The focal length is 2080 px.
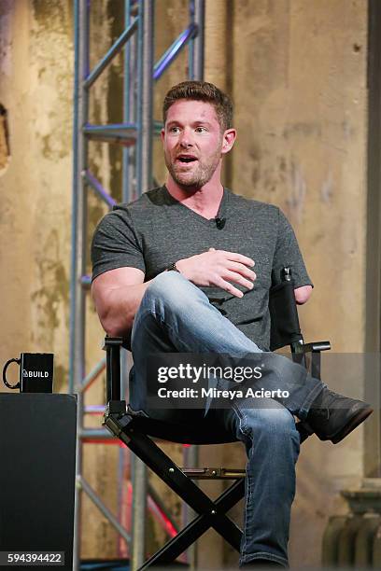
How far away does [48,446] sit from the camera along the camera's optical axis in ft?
14.8

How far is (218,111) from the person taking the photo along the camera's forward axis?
5.72 m

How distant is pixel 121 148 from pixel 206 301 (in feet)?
14.7

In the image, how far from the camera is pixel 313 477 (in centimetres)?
855

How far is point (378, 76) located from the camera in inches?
344

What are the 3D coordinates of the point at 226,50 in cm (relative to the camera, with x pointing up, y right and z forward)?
(101, 15, 895)

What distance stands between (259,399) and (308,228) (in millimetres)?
4084

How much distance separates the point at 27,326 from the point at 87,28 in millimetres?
1582

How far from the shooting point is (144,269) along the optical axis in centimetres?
545

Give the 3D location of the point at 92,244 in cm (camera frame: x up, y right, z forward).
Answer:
(11, -26, 558)

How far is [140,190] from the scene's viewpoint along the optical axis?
822 centimetres

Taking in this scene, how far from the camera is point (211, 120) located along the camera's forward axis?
5.68m

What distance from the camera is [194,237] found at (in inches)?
218

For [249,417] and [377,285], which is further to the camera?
[377,285]

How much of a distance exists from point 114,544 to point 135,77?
210 centimetres

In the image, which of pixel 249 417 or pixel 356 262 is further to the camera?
pixel 356 262

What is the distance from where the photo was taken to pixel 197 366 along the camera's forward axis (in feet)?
15.6

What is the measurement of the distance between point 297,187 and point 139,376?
389cm

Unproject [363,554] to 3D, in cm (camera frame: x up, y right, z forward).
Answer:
(-105, 68, 810)

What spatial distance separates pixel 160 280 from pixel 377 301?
402cm
